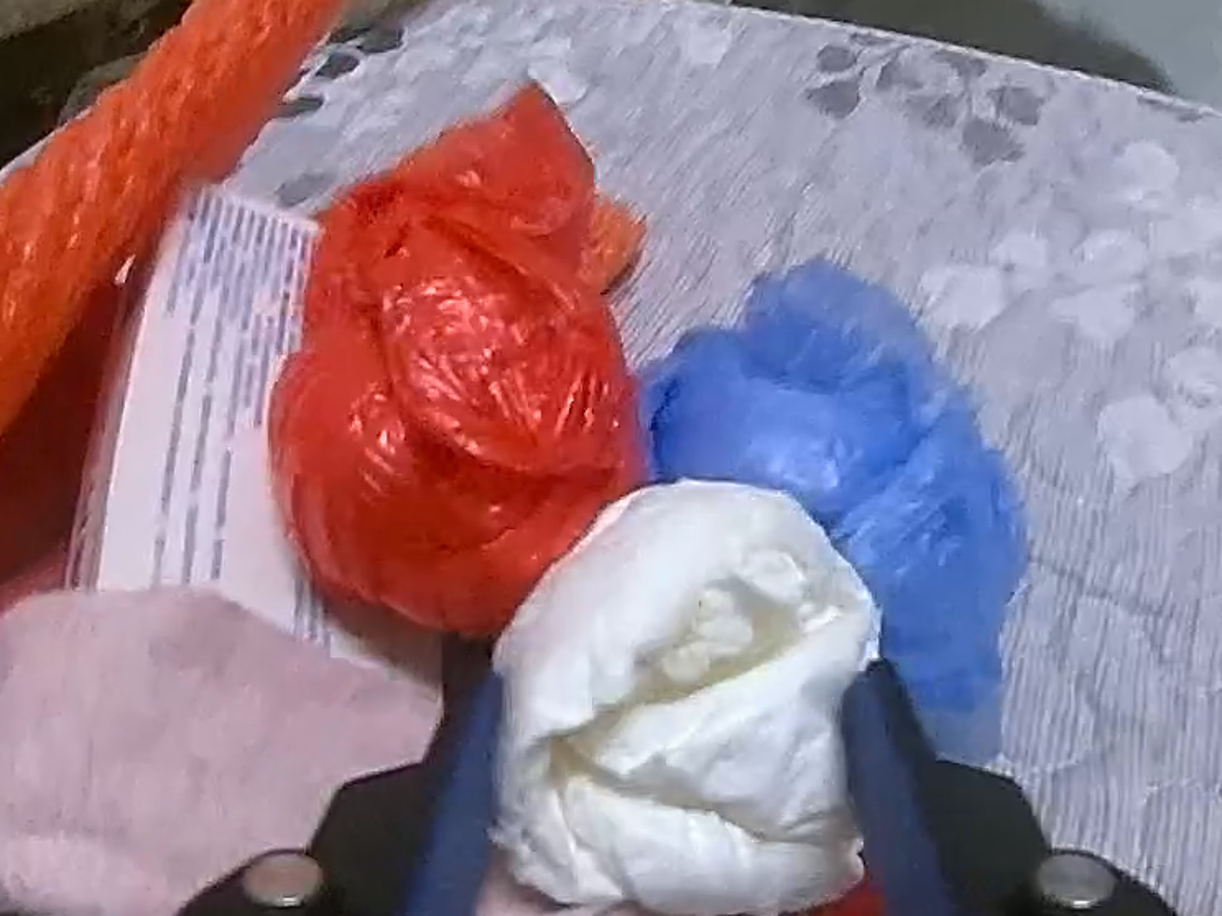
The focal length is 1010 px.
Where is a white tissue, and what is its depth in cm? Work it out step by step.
Position in the image: (676, 671)
Opposite edges: (667, 914), (699, 483)
Size in pixels = √((699 − 667)² + (914 − 483)²) = 432 px
Actual size ≈ 5.2 cm
Distance = focal length × actual size / size in pixels = 1010 × 5.2 / 432 = 12.2 cm
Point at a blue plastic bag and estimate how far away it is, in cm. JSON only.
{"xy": [823, 397], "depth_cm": 17.1}
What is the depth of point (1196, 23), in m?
0.500
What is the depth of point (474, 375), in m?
0.122
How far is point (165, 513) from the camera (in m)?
0.127
